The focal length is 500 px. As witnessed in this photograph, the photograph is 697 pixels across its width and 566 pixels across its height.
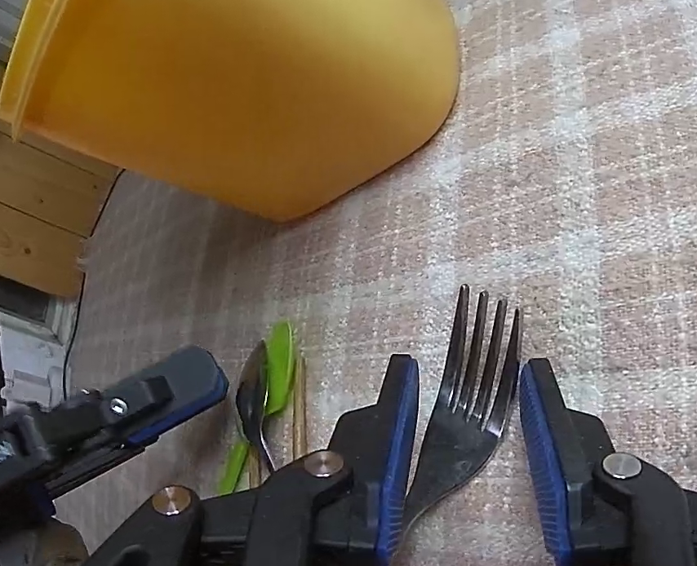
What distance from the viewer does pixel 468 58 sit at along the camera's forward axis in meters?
0.177

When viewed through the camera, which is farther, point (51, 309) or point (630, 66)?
point (51, 309)

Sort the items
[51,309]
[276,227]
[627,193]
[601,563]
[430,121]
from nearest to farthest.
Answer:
[601,563] < [627,193] < [430,121] < [276,227] < [51,309]

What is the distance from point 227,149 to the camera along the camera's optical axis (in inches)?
6.83

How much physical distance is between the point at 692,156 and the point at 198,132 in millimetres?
153

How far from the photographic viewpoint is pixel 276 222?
0.248 metres

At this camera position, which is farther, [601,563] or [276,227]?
[276,227]

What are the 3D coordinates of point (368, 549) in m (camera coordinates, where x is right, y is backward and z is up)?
(0.001, -0.070, -0.041)

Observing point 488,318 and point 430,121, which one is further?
point 430,121

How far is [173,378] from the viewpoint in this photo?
6.81 inches

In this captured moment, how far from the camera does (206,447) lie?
0.816ft

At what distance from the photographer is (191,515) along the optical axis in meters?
0.074

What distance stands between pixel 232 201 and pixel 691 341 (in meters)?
0.184

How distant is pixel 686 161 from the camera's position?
0.340ft

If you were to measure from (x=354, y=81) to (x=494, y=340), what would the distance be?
3.54 inches

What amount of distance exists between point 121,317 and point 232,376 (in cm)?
23.5

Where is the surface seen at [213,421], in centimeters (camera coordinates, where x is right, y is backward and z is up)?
(-7.2, -24.9, -7.1)

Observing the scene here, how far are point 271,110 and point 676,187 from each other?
0.123 metres

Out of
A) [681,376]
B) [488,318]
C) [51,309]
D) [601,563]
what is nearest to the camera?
[601,563]

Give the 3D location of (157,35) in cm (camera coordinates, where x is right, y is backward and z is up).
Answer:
(-5.7, -12.1, 6.6)

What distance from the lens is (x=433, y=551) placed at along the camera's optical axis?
0.435 ft

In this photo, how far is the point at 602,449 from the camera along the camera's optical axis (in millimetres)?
79

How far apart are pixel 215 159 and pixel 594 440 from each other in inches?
6.10
